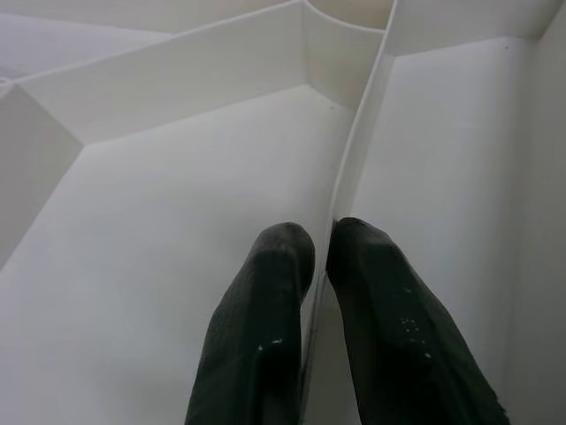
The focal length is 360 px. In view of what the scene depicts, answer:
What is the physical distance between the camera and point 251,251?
0.259 feet

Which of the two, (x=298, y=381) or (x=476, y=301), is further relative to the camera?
(x=476, y=301)

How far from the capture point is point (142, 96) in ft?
0.553

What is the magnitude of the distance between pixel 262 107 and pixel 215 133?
0.081 ft

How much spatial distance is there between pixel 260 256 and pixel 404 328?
0.030 m

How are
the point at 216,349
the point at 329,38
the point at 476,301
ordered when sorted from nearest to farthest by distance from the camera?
the point at 216,349, the point at 476,301, the point at 329,38

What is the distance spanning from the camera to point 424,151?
131 mm

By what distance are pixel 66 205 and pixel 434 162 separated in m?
0.167

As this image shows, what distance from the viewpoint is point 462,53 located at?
15.2 cm

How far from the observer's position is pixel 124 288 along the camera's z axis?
13.6 centimetres

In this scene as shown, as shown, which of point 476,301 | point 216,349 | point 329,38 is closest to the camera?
point 216,349

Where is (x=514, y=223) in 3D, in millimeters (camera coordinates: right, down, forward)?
(72, 3, 113)

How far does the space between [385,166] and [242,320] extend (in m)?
0.090

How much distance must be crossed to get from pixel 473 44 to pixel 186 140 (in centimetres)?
13.4

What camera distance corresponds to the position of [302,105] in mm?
160

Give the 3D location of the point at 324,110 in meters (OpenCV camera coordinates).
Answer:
(0.017, -0.045, 0.156)

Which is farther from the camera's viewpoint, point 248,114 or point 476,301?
point 248,114

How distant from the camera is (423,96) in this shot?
0.144 metres

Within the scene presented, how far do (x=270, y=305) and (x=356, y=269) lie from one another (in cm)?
2.1

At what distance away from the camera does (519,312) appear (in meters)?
0.097

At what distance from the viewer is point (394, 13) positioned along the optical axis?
137mm

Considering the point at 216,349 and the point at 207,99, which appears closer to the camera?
the point at 216,349

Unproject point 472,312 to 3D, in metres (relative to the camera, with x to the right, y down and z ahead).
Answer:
(0.053, 0.028, 0.102)
